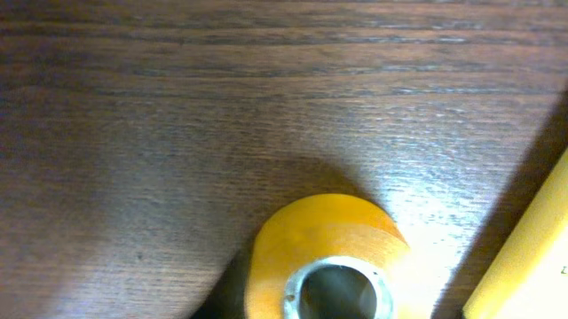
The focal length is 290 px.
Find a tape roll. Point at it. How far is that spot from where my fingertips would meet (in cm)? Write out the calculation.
Where the fingertips would meet: pixel (280, 264), depth ≈ 9.5 cm
Tape roll: pixel (332, 237), depth ≈ 7.4 cm
Forward = object depth − fingertip depth = 7.4 − 9.5 = -2.1 cm
Right of the fingertips ≈ 1.3 cm
Down from the fingertips ≈ -1.5 cm
Total distance = √(forward² + right² + down²) = √((-2.1)² + 1.3² + (-1.5)²) = 2.9 cm
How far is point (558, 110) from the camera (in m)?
0.082
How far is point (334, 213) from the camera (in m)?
0.080
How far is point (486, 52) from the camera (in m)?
0.077
